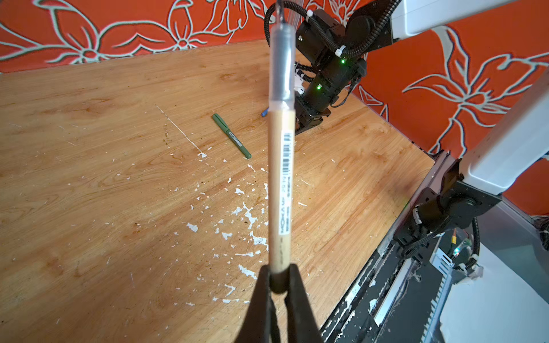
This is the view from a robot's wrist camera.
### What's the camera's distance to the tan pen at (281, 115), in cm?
7.5cm.

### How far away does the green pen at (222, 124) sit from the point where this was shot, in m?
0.443m.

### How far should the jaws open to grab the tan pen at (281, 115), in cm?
1.0cm.

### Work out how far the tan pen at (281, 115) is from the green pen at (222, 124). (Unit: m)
0.397m.

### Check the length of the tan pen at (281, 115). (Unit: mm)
106mm.

